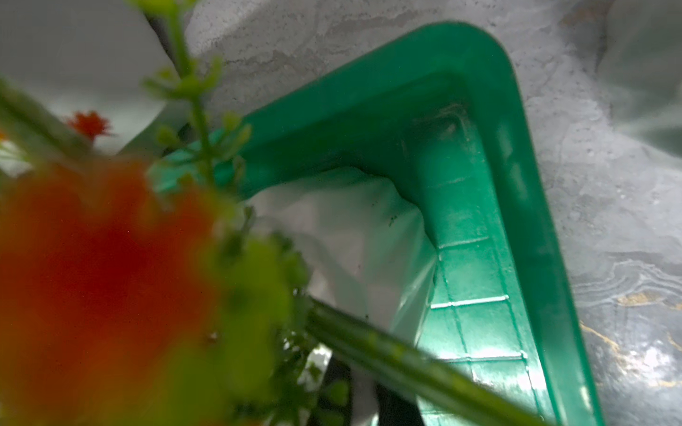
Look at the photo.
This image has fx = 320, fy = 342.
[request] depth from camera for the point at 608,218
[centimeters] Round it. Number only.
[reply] 12
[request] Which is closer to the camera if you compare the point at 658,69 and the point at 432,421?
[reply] point at 658,69
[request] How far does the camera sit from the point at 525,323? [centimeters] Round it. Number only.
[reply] 14
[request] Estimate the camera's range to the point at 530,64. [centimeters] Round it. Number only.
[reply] 12
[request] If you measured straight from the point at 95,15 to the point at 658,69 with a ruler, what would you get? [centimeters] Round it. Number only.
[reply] 23
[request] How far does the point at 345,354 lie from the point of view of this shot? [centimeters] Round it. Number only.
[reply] 8
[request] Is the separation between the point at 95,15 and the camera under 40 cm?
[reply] Yes.
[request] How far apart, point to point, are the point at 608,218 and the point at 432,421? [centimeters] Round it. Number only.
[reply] 13
